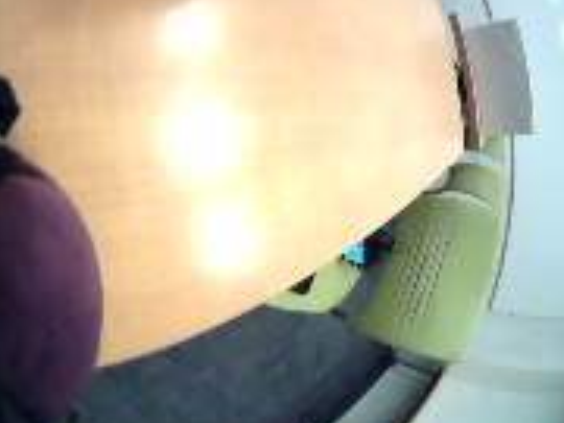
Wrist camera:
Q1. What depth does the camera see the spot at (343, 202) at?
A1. roughly 14.5 cm

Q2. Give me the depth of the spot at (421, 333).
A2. roughly 57.1 cm

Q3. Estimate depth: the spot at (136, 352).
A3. roughly 7.8 cm

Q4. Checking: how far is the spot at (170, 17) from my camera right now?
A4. roughly 6.2 cm

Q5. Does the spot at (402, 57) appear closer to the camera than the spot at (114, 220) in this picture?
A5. no

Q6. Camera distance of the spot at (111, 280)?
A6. roughly 6.8 cm

